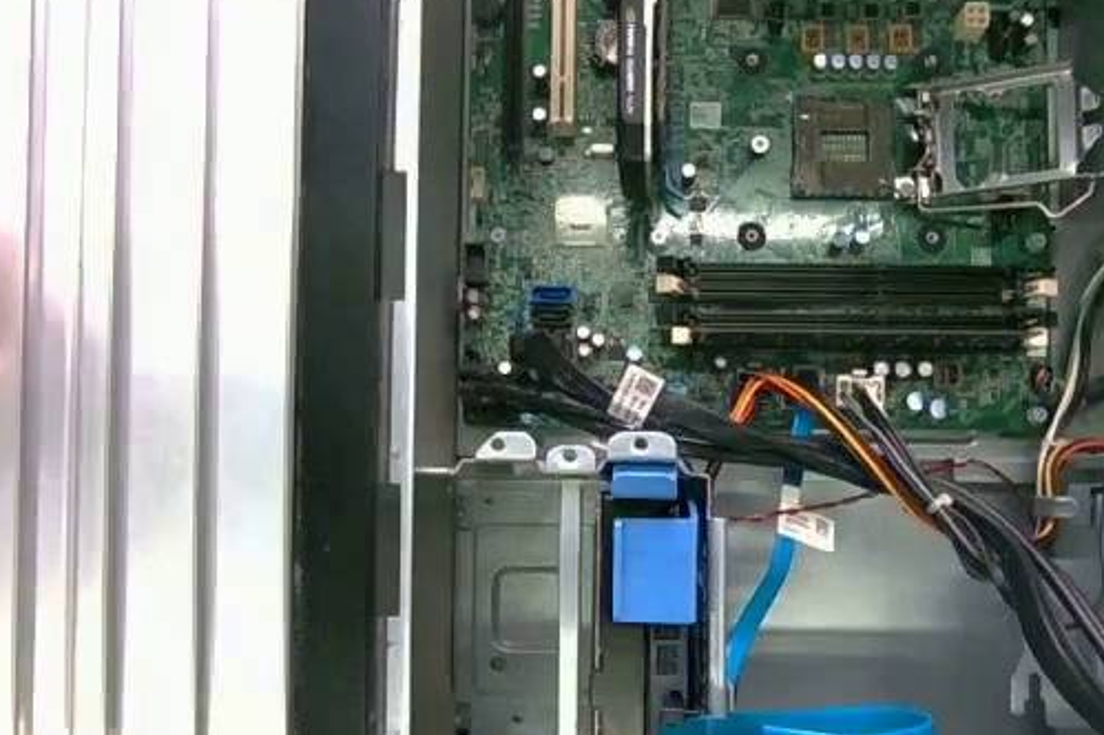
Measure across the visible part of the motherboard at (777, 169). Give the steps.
Physical span ~ 23.4 cm
Edges: (467, 165), (1046, 174)
Span in pixels = sqrt((1046 - 467)**2 + (174 - 165)**2) = 579 px
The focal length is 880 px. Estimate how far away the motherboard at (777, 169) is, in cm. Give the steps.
Distance = focal length * physical span / span in pixels = 880 * 23.4 / 579 = 35.6 cm
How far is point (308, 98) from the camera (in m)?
0.208
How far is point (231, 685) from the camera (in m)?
0.378
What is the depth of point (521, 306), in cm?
36.3
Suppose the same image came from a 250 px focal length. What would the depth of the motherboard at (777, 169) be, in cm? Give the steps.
Distance = focal length * physical span / span in pixels = 250 * 23.4 / 579 = 10.1 cm
